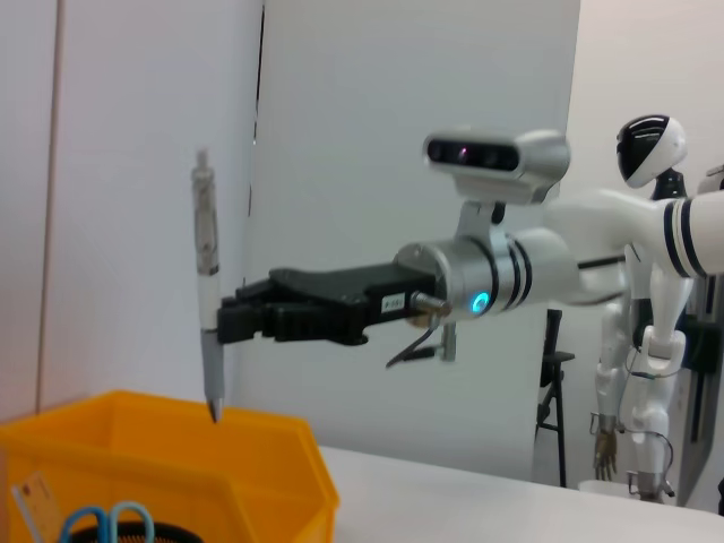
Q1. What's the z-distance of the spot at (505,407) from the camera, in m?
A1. 0.881 meters

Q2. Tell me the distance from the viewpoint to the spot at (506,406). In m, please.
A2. 0.881 meters

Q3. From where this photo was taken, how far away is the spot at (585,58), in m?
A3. 2.563 meters

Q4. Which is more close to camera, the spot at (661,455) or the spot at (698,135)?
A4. the spot at (661,455)

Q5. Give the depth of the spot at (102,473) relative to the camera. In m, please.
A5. 0.466 meters

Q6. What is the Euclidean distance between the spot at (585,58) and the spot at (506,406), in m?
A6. 2.048 meters

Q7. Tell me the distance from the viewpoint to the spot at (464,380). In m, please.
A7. 0.891 meters

